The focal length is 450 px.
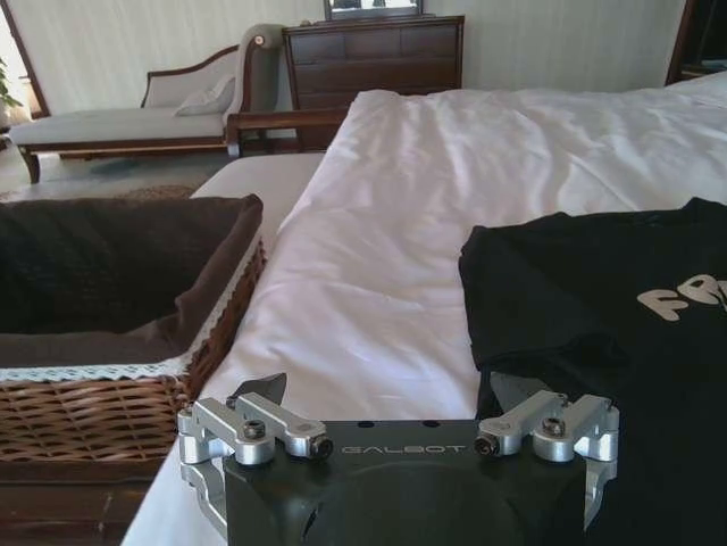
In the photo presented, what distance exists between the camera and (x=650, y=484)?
9.82 inches

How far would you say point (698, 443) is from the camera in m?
0.273

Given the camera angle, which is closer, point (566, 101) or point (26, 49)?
point (566, 101)

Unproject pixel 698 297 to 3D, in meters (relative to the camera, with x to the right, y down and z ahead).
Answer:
(0.290, 0.016, 0.387)

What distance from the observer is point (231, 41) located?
10.275 feet

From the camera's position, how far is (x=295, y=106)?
2.934m

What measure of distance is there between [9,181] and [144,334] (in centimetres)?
360.2

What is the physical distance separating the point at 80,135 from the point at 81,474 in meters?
3.168

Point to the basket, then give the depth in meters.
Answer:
(125, 364), 0.343 meters

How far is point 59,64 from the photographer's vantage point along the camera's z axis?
10.581 feet

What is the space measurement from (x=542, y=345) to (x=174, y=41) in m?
3.614

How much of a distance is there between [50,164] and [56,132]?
0.686m

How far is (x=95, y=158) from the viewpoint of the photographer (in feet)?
10.913

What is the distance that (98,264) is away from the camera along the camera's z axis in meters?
0.631

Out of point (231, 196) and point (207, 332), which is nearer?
point (207, 332)

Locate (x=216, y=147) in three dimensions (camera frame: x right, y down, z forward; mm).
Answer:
(-935, -827, 2804)

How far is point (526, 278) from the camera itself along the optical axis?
1.380 ft

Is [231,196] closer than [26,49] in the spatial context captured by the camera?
Yes
